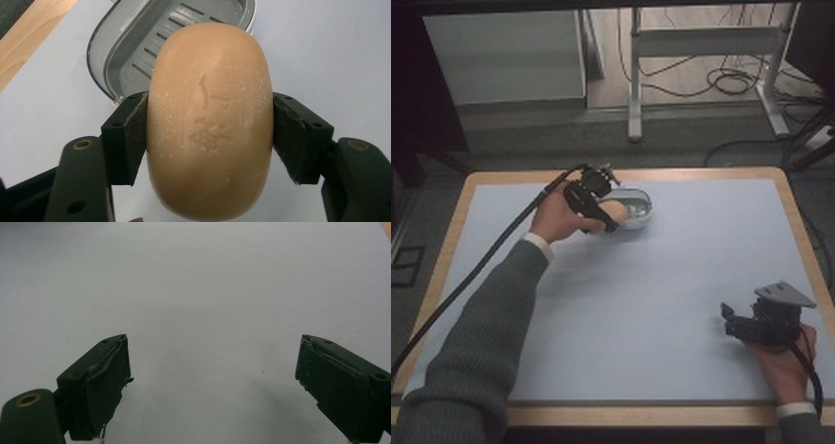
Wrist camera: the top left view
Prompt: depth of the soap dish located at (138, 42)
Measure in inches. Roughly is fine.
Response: I'd say 7in.

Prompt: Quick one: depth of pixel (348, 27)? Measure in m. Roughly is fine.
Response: The camera is 0.19m from pixel (348, 27).

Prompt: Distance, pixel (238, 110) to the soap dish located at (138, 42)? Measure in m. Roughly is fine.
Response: Looks like 0.12m.

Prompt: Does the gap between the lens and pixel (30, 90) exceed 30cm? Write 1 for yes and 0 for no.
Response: 0

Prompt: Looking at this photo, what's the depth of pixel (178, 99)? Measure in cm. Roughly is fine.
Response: It's roughly 8cm from the lens.

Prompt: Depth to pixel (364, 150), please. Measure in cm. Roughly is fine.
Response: It's roughly 7cm from the lens.

